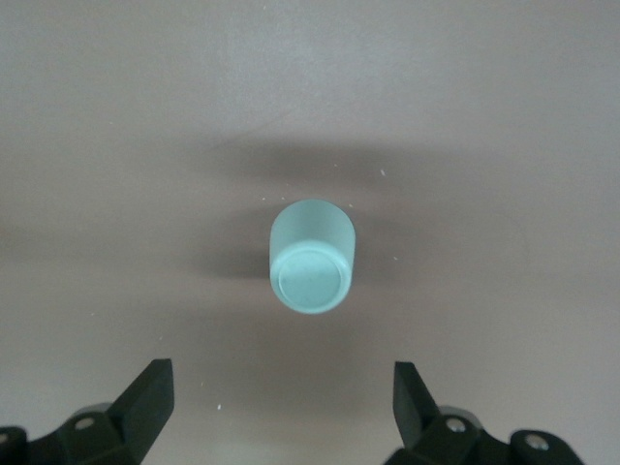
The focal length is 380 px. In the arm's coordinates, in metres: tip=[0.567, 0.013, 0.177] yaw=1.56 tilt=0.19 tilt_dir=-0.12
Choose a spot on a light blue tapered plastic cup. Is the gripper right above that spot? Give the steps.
Light blue tapered plastic cup: at (313, 232)
Going straight down, the gripper lands at: (297, 278)
Offset right in the image ≈ 0.011 m
Offset up in the image ≈ 0.027 m
Image right, in the arm's axes = (cos(yaw), sin(yaw)) = (cos(1.56), sin(1.56)) = (0.011, 1.000)
Image up, in the arm's axes = (-sin(yaw), cos(yaw)) = (-1.000, 0.011)
Move = offset right × image right + offset up × image up = 0.011 × (0.011, 1.000) + 0.027 × (-1.000, 0.011) = (-0.027, 0.011) m
New position = tip + move = (0.567, 0.013) + (-0.027, 0.011) = (0.540, 0.024) m
Length of the move = √((-0.027)² + 0.011²) = 0.029 m
Lined up (within 0.02 m)? 0.029 ≥ 0.02, so no
